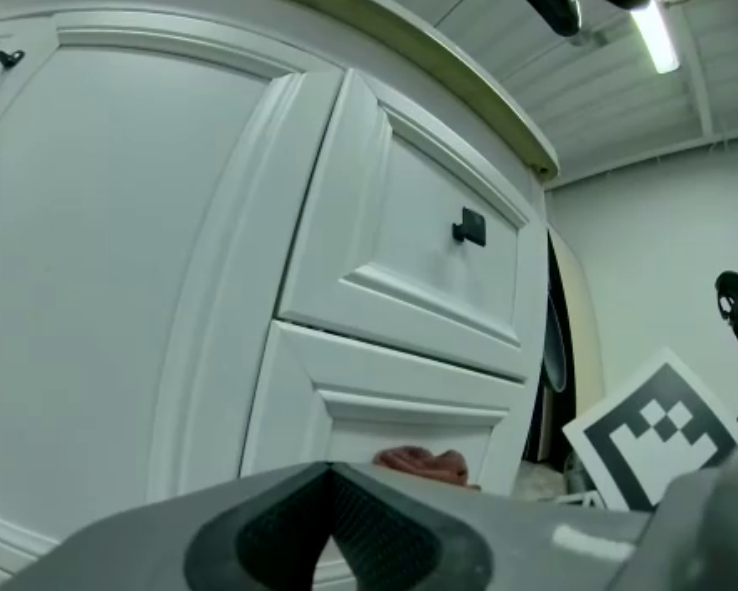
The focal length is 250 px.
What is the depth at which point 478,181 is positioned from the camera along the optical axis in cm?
25.6

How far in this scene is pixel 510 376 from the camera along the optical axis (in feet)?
0.845

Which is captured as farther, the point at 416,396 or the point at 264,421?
the point at 416,396

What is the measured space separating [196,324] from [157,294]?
27mm

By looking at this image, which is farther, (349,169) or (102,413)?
(349,169)

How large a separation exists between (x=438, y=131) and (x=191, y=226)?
0.765 feet

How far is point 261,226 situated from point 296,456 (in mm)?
138

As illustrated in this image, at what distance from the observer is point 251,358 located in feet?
0.402

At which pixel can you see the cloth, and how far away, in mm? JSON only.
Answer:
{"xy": [424, 463], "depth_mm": 150}

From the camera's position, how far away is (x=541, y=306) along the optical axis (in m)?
0.317

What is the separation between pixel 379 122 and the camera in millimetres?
195

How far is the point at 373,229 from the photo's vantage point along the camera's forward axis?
17.8cm

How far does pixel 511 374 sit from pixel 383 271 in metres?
0.197

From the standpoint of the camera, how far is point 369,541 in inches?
2.56

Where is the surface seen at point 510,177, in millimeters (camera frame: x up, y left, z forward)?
(159, -190, 318)

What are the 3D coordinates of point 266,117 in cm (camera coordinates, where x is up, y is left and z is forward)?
(12.5, 6.4, 14.9)

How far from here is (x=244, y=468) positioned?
10.8 centimetres
